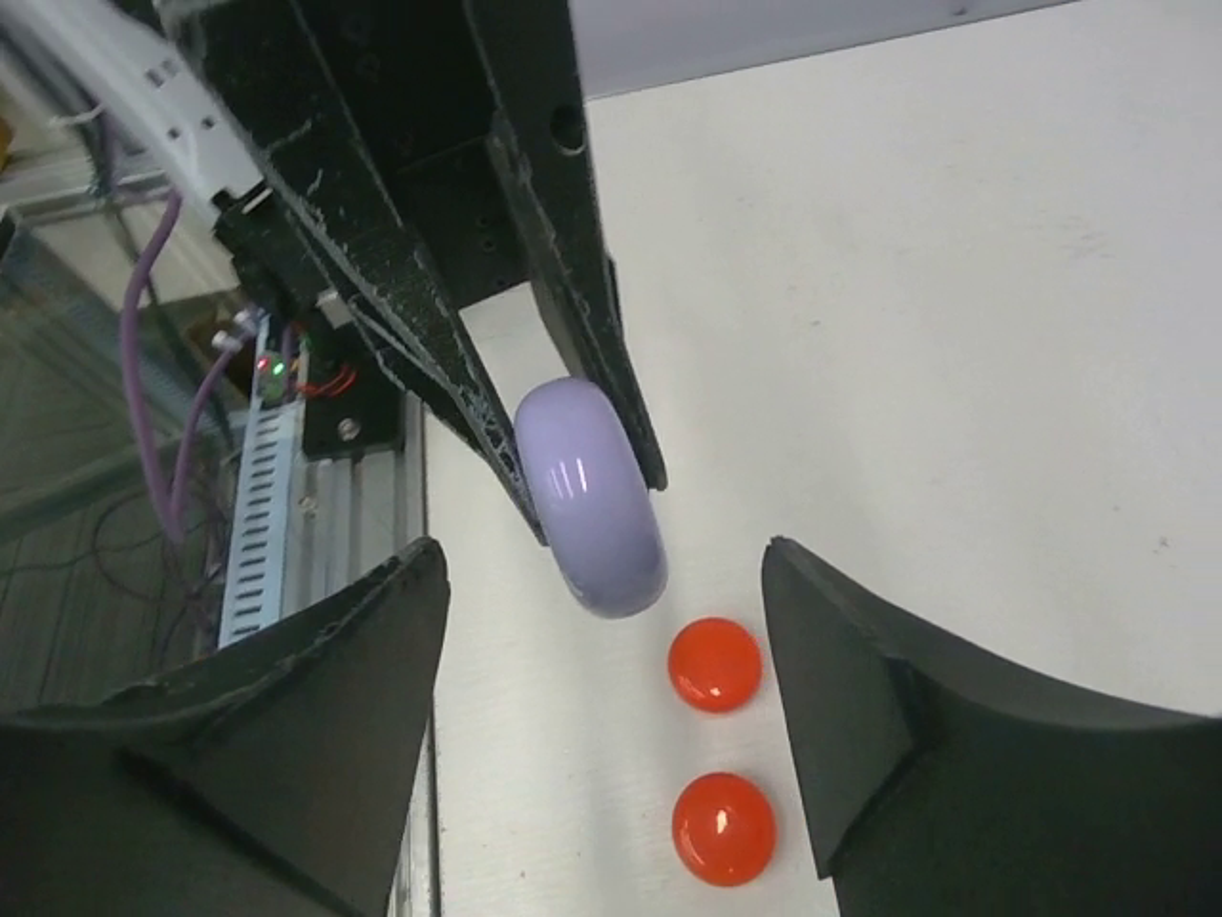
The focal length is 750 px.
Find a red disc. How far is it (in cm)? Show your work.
Pixel: (722, 826)
Endpoints: (673, 830), (776, 830)
Apparent size = 776 − 673 = 103 px
Actual size ≈ 4.8 cm
Distance = focal length × actual size ÷ apparent size = 750 × 4.8 ÷ 103 = 35.0 cm
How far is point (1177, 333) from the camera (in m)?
0.47
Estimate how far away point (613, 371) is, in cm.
16.5
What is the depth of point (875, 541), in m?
0.42
